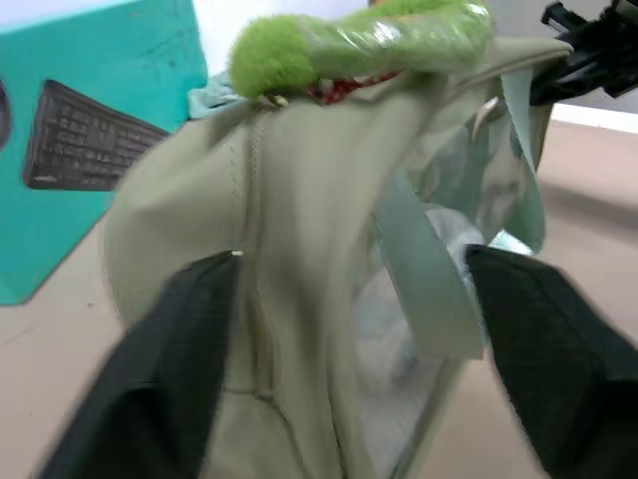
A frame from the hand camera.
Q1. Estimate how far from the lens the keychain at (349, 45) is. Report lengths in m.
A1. Approximately 0.105 metres

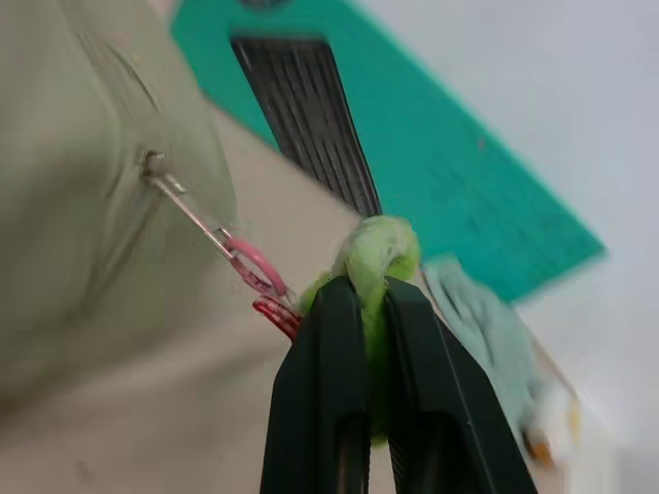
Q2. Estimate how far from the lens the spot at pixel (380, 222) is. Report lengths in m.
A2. Approximately 0.100 metres

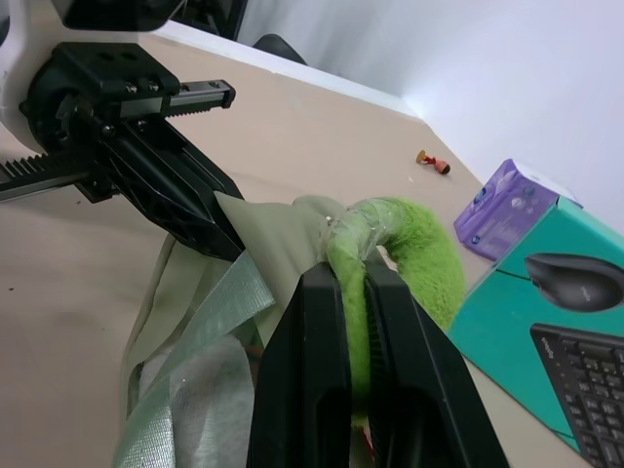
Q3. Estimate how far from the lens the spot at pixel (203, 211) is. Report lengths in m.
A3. Approximately 0.135 metres

